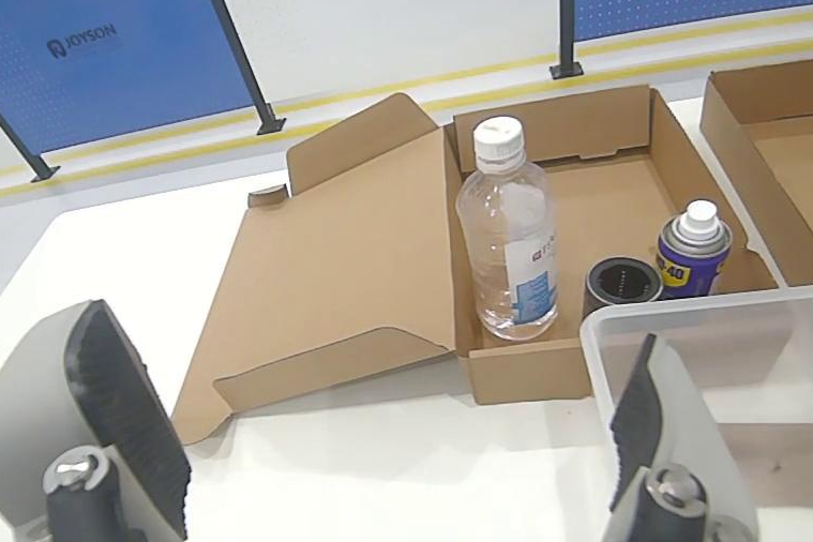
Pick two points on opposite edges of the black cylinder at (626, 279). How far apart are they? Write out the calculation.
True size ≈ 5.3 cm
Opposite edges: (585, 289), (658, 273)
Apparent size = √((658 - 585)² + (289 - 273)²) = 75 px
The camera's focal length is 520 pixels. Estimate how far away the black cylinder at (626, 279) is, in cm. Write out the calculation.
Depth = focal length × true size / apparent size = 520 × 5.3 / 75 = 36.7 cm
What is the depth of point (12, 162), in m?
3.123
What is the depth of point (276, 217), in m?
0.616
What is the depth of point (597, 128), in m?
0.536
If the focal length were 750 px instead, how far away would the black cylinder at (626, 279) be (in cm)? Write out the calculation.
Depth = focal length × true size / apparent size = 750 × 5.3 / 75 = 53.0 cm
